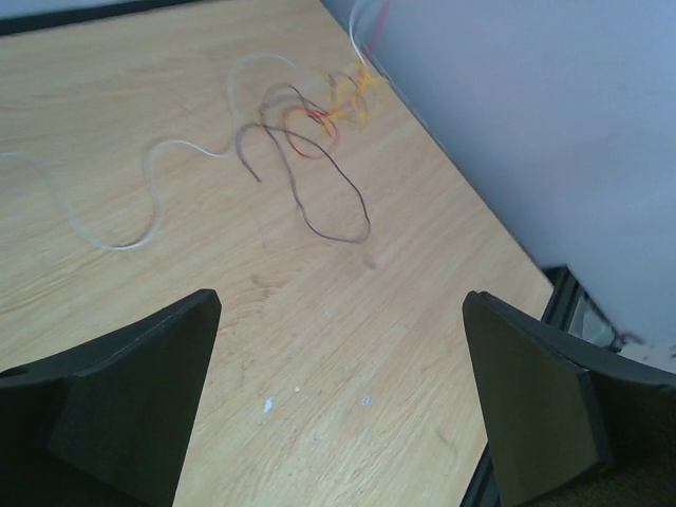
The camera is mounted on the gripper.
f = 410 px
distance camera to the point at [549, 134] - 69 cm
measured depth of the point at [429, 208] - 66 cm
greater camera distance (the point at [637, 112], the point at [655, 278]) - the point at [655, 278]
